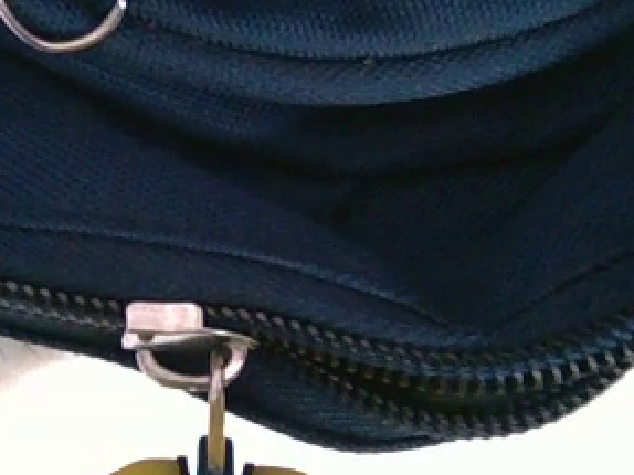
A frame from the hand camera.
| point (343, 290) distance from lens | 3.3 inches |
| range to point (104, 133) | 3.4 inches |
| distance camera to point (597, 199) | 3.6 inches |
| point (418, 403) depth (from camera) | 3.5 inches |
